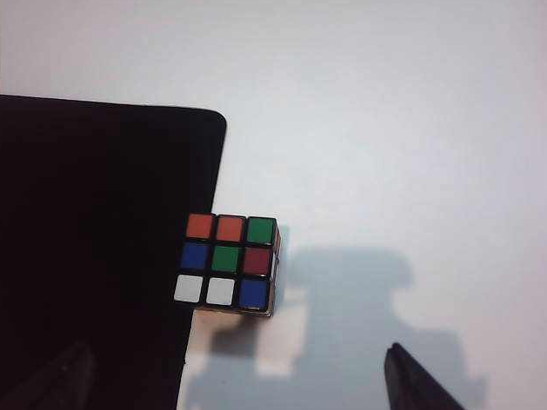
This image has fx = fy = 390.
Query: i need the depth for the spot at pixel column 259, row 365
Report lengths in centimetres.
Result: Roughly 27.2 cm.
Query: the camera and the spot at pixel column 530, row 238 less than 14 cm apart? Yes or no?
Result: no
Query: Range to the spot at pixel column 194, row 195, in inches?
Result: About 12.4 in from the camera.
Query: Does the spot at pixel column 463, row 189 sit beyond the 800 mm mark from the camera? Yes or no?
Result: no
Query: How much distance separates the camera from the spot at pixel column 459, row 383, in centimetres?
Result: 26.1 cm.
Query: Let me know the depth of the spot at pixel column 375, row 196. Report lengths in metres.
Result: Looks like 0.308 m.
